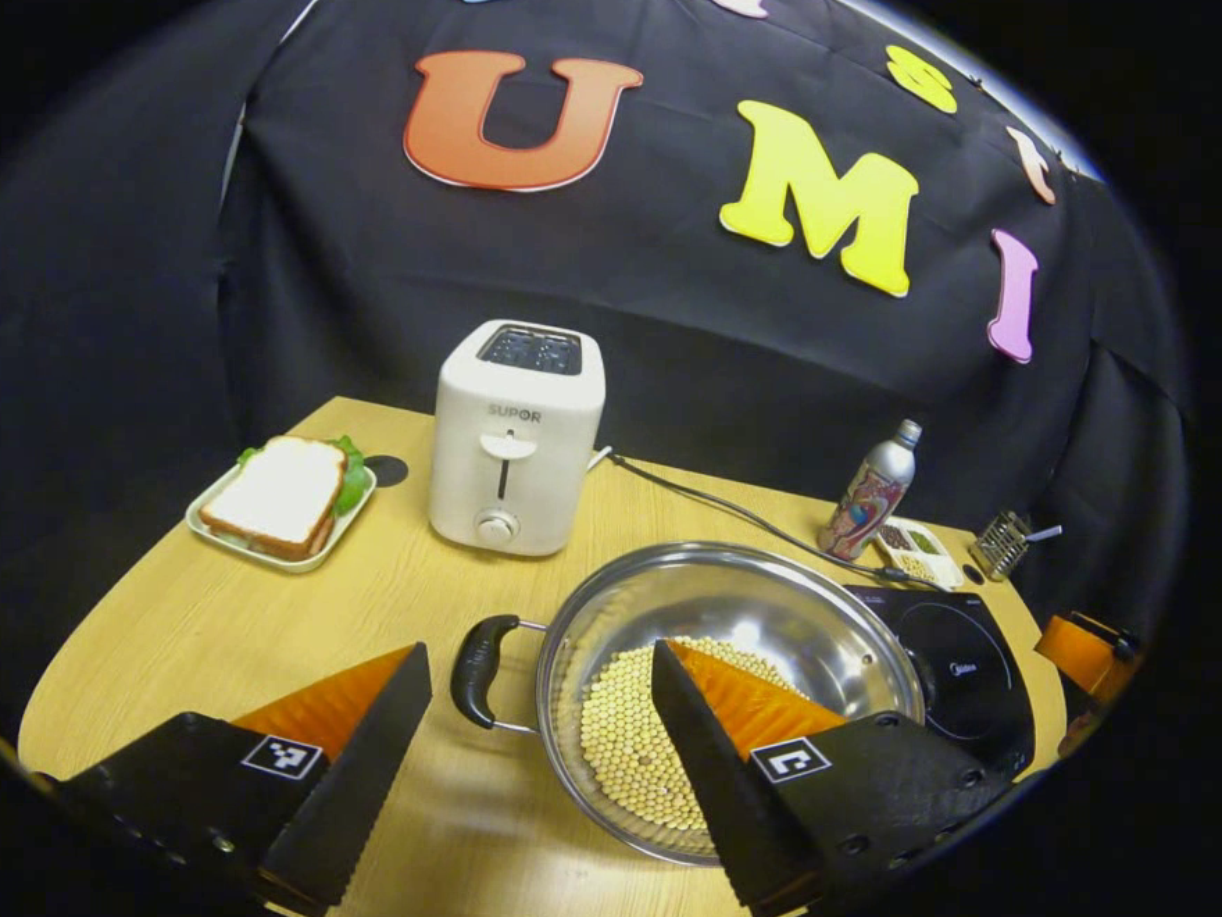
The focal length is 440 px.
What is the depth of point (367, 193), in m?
0.44
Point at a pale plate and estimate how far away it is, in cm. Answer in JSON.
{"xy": [204, 520], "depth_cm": 25.7}
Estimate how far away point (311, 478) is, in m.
0.32
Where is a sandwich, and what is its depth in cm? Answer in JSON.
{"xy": [277, 493], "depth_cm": 29.3}
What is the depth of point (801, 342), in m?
0.55
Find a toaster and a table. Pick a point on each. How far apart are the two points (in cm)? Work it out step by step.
Toaster: pixel (513, 438), depth ≈ 28.6 cm
Table: pixel (196, 625), depth ≈ 20.7 cm
Gap in the image plane ≈ 25.5 cm
Depth gap = 28.6 - 20.7 = 7.9 cm
Distance = sqrt(gap in the image plane^2 + depth gap^2) = sqrt(25.5^2 + 7.9^2) = 26.7 cm
